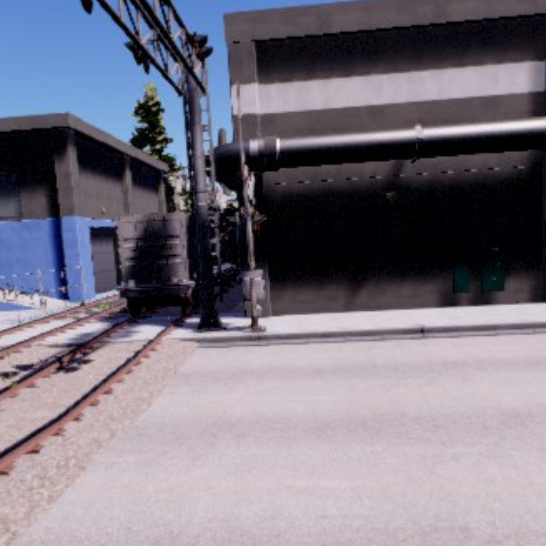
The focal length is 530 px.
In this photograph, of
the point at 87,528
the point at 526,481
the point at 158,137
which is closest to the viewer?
the point at 87,528

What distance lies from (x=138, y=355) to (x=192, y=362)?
144 centimetres

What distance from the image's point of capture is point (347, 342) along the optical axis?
1594 centimetres

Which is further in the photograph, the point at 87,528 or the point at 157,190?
the point at 157,190

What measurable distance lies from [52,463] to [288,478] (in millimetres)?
3568

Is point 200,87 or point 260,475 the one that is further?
point 200,87

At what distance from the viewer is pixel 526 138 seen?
59.5ft

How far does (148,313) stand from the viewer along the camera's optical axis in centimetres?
2307

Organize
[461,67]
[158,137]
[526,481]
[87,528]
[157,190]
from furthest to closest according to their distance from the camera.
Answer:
[158,137], [157,190], [461,67], [526,481], [87,528]

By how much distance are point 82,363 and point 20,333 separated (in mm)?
6887

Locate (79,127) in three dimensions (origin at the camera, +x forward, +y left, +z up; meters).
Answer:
(31.69, 11.45, 8.42)

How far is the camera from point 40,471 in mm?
7387

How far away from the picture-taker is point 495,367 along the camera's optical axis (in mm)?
12153

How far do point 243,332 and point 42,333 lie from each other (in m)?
7.07

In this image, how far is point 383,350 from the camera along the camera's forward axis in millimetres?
14527

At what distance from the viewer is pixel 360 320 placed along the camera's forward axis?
18.2 m

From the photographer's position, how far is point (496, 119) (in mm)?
19522

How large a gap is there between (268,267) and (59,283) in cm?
1738

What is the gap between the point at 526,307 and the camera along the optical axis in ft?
62.5

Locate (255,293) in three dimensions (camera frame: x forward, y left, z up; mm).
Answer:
(17061, 592, -726)

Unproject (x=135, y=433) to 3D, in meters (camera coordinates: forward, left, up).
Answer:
(9.02, 2.40, -2.81)

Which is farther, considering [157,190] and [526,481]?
[157,190]

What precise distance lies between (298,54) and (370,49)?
8.33 ft
